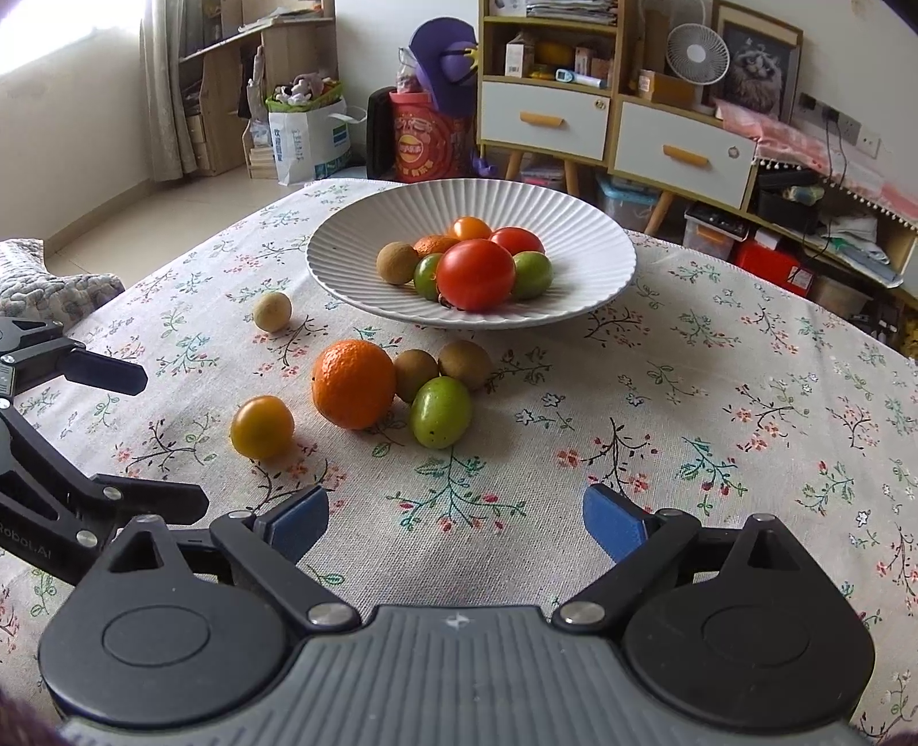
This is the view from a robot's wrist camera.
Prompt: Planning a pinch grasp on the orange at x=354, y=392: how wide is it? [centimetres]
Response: Approximately 3.8 centimetres

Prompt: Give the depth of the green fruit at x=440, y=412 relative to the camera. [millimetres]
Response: Approximately 179 millimetres

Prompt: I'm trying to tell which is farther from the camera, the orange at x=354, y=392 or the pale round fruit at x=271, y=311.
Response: The pale round fruit

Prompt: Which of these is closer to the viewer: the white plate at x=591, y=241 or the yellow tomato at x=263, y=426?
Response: The yellow tomato

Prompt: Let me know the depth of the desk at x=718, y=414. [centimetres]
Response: Approximately 20.4 centimetres

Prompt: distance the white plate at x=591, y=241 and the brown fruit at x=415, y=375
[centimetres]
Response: Approximately 16.2 centimetres

